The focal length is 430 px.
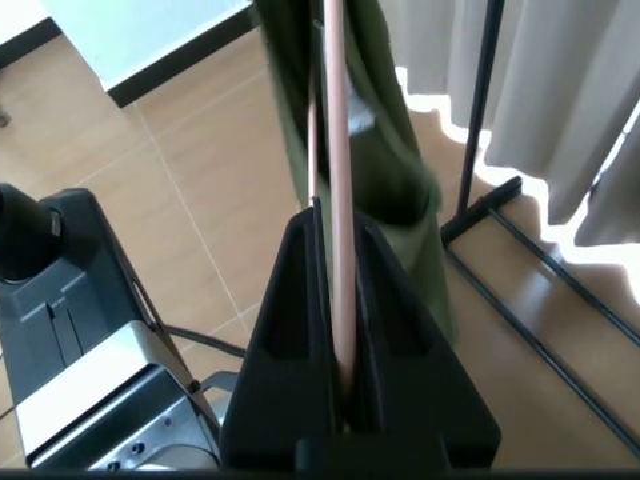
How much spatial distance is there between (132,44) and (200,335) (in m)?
1.20

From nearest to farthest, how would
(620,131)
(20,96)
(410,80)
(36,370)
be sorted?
(36,370) < (620,131) < (410,80) < (20,96)

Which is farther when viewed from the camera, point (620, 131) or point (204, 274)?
point (204, 274)

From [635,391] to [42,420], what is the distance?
3.434 feet

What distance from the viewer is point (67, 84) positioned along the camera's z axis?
6.290 feet

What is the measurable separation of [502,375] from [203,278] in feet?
2.68

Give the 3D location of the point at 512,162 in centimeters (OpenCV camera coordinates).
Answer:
(51.2, -20.6, 117.7)

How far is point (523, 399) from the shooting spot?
949 millimetres

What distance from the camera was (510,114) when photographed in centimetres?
103.1

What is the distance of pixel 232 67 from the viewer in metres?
1.70

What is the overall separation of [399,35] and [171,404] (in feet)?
3.85

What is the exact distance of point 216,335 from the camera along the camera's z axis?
1162 millimetres

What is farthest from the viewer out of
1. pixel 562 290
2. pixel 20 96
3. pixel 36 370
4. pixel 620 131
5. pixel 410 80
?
pixel 20 96

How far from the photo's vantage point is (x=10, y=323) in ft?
1.41

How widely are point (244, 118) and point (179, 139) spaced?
0.26 metres

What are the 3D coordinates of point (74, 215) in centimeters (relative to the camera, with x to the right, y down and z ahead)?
(-27.5, -2.7, 47.1)

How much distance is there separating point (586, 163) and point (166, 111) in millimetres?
1408

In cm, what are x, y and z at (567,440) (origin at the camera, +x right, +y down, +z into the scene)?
(50.2, 40.8, 89.4)

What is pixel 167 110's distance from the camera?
166.1cm

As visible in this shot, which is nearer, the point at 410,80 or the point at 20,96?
the point at 410,80

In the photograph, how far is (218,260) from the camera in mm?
1273

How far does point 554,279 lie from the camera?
1046 mm
